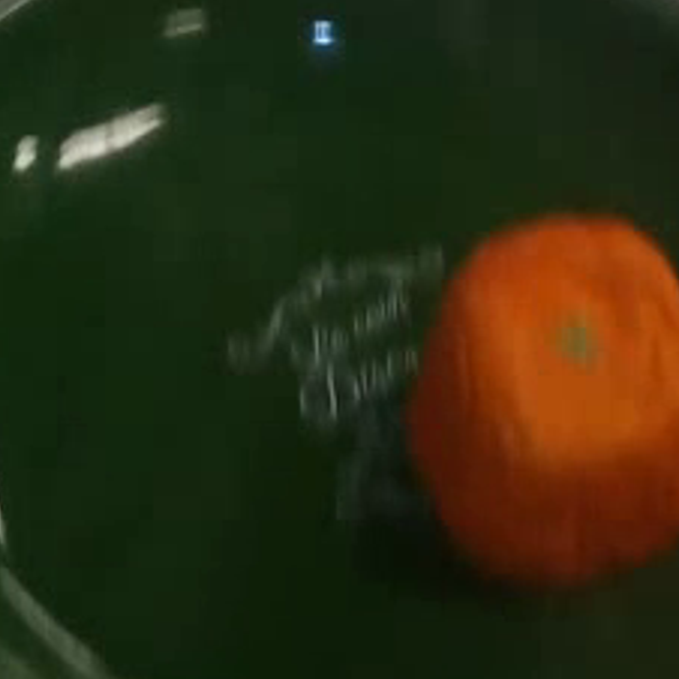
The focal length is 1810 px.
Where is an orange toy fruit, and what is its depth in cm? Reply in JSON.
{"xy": [560, 401], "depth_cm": 33.7}
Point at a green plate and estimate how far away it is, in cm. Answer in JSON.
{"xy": [133, 247], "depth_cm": 38.1}
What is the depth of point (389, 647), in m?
0.348
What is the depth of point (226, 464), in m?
0.362
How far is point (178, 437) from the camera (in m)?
0.363
